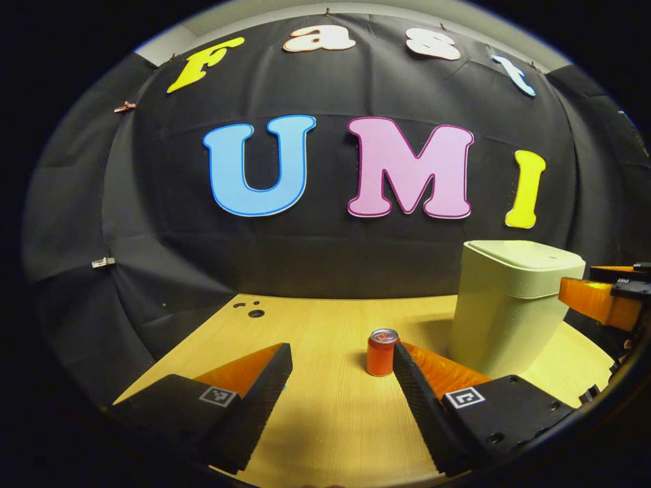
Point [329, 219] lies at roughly 59.8 centimetres from the camera.
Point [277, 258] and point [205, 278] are 32.6 centimetres apart.
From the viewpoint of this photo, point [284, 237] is 63.2 centimetres away.
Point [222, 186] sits 57.5 centimetres from the camera.
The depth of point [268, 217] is 61.0 centimetres.
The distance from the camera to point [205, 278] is 72.0 centimetres.
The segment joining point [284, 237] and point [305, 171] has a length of 22.3 centimetres.
